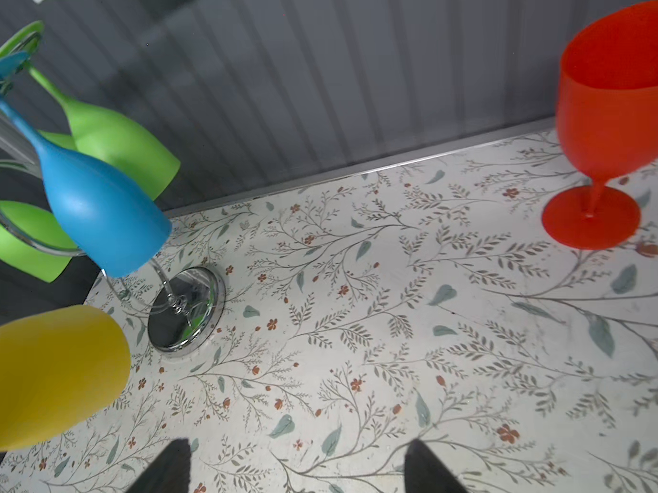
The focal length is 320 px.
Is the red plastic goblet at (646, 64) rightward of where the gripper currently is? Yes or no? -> Yes.
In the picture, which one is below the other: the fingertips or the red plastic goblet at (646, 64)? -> The fingertips.
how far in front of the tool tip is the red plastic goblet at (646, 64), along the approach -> Approximately 8.1 inches.
